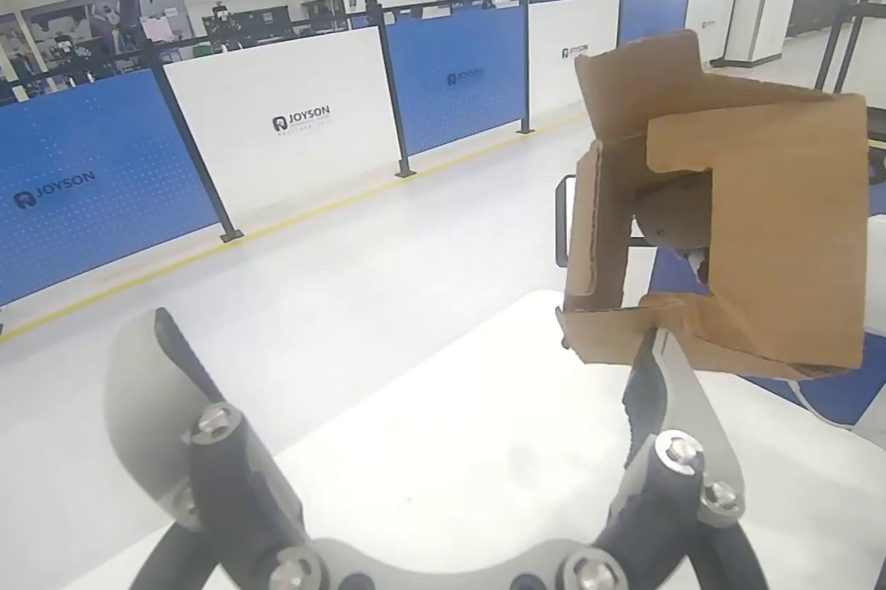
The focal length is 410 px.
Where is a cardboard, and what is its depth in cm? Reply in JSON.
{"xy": [769, 163], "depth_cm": 11.9}
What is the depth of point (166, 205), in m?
2.59
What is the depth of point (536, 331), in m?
0.73
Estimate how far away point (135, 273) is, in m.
2.63
